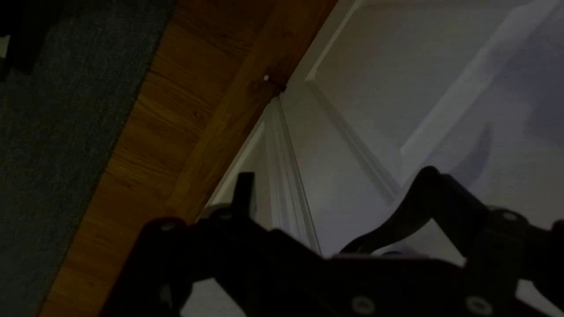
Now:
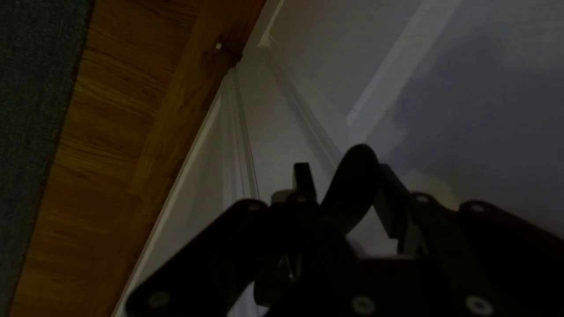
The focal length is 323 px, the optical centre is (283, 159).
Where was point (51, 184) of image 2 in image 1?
[100, 190]
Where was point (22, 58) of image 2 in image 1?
[95, 77]
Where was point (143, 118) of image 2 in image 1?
[189, 137]
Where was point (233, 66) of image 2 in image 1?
[277, 96]
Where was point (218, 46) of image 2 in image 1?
[266, 77]
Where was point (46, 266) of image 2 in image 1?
[81, 267]
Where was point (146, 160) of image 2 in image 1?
[186, 176]
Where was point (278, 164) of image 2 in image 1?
[328, 184]
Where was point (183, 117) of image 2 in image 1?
[225, 139]
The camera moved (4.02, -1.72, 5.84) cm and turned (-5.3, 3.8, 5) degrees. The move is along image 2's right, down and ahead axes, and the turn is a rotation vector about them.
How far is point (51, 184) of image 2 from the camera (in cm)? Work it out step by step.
Same point in image 1: (100, 190)
Lens distortion: small
Corrected for the turn = (100, 190) rotated by (5.3, -3.8, -5) degrees = (74, 178)
Parallax in x = 74 - 51 = 23 px
Pixels from centre = 74 - 283 = -209 px
Depth = (focal length × move right - pixels from centre × move ahead) / parallax = (323 × 4.02 - (-209) × 5.84) / 23 = (1298.46 - (-1220.56)) / 23 = 2519.02 / 23 = 109.5 cm
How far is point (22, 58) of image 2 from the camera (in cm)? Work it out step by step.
Same point in image 1: (95, 77)
Lens distortion: small
Corrected for the turn = (95, 77) rotated by (5.3, -3.8, -5) degrees = (51, 59)
Parallax in x = 51 - 22 = 29 px
Pixels from centre = 51 - 283 = -232 px
Depth = (focal length × move right - pixels from centre × move ahead) / parallax = (323 × 4.02 - (-232) × 5.84) / 29 = (1298.46 - (-1354.88)) / 29 = 2653.34 / 29 = 91.5 cm
